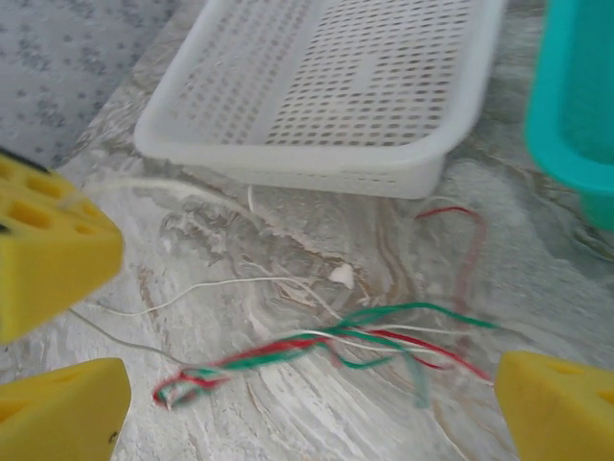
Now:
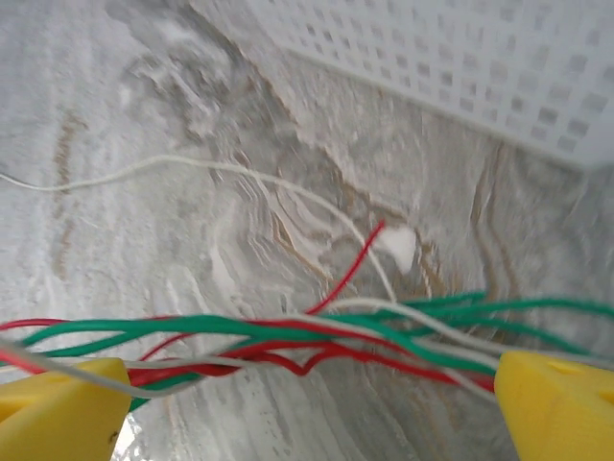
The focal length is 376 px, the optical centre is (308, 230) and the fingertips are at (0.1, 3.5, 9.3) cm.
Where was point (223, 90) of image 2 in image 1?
[222, 220]
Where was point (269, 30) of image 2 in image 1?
[235, 176]
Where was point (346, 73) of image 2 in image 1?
[288, 187]
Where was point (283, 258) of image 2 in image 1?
[288, 305]
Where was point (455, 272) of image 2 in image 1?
[376, 278]
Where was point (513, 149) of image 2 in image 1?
[389, 198]
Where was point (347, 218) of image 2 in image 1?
[314, 271]
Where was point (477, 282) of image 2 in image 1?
[388, 279]
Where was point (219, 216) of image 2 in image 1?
[246, 296]
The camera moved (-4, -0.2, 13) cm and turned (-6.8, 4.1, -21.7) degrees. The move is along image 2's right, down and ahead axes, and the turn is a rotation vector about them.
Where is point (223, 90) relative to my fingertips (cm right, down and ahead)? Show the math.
Match in image 1: (222, 220)
Lens distortion: small
Without the rotation = (222, 220) rotated by (6.8, -4.1, 21.7) degrees = (211, 138)
Disparity in y = 138 − 90 = 48 px
Pixels from centre = 138 − 230 = -92 px
Depth = (focal length × move down − pixels from centre × move ahead) ÷ disparity = (376 × (-0.2) − (-92) × 13) ÷ 48 = (-75.2 − (-1196)) ÷ 48 = 1120.8 ÷ 48 = 23.3 cm
Right of the camera = (x − centre x) × depth ÷ focal length = (223 − 308) × 23.3 ÷ 376 = -5.3 cm
Down from the camera = (y − centre y) × depth ÷ focal length = (90 − 230) × 23.3 ÷ 376 = -8.7 cm
From the fingertips = (right, down, depth) − fingertips = (-5.3, -8.7, 23.3) − (0.1, 3.5, 9.3) = (-5.4, -12.2, 14.0) cm
Would closing now pinch that exact spot? no
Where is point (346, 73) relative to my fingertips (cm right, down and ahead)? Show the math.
Match in image 1: (288, 187)
Lens distortion: small
Without the rotation = (288, 187) rotated by (6.8, -4.1, 21.7) degrees = (287, 132)
Disparity in x = 287 − 346 = -59 px
Pixels from centre = 287 − 308 = -21 px
Depth = (focal length × move right − pixels from centre × move ahead) ÷ disparity = (376 × (-4) − (-21) × 13) ÷ (-59) = (-1504 − (-273)) ÷ (-59) = -1231 ÷ (-59) = 20.9 cm
Right of the camera = (x − centre x) × depth ÷ focal length = (346 − 308) × 20.9 ÷ 376 = 2.1 cm
Down from the camera = (y − centre y) × depth ÷ focal length = (73 − 230) × 20.9 ÷ 376 = -8.7 cm
From the fingertips = (right, down, depth) − fingertips = (2.1, -8.7, 20.9) − (0.1, 3.5, 9.3) = (2.0, -12.2, 11.6) cm
Would closing now pinch that exact spot? no
